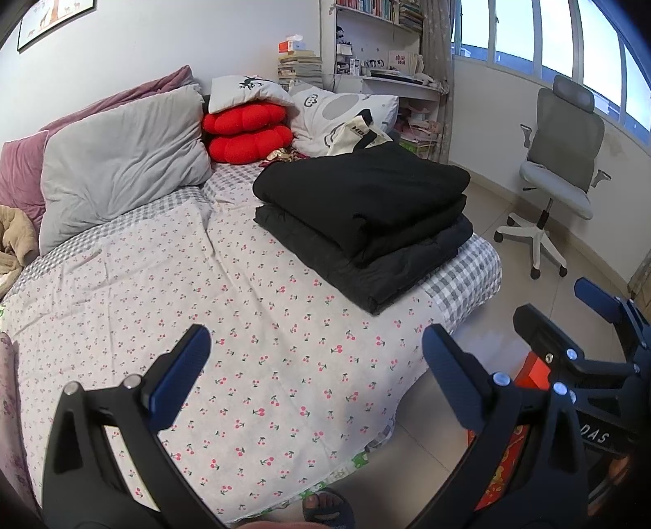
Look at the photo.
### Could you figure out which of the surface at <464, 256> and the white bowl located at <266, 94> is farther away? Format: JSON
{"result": null}

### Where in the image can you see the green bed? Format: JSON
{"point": null}

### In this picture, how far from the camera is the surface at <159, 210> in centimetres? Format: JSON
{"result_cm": 63.6}

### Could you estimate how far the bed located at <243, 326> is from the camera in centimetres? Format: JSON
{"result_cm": 39.6}

